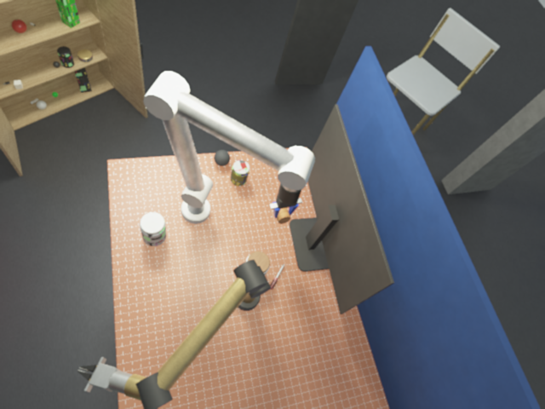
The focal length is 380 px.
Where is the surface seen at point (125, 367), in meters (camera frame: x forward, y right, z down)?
(1.172, -0.452, 0.501)

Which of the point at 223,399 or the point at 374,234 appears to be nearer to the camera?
the point at 374,234

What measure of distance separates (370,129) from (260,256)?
576 mm

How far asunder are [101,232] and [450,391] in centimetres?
192.1

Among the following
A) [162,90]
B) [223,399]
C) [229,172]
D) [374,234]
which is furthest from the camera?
[229,172]

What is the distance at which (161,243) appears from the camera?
1.365 metres

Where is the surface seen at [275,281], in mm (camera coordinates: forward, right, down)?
(1384, 11, 280)

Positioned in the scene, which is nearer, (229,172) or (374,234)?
(374,234)

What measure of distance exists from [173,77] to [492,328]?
97.7cm

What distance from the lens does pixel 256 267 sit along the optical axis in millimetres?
1067

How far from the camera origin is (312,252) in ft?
4.844

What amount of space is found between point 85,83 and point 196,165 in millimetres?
1865

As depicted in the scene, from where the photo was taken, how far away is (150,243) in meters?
1.336

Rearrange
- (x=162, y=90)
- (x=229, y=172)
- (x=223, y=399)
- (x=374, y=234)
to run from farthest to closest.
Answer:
(x=229, y=172), (x=223, y=399), (x=374, y=234), (x=162, y=90)

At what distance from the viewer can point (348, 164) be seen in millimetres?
1168

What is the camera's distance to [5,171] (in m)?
2.266

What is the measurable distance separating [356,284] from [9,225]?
197.8 cm

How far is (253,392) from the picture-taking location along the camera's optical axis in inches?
47.77

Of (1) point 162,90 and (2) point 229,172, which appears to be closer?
(1) point 162,90

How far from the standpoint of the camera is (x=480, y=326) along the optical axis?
925 millimetres

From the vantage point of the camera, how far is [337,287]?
1.297 m

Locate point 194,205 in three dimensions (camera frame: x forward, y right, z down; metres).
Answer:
(1.327, -0.271, 0.004)

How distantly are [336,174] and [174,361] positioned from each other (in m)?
0.736
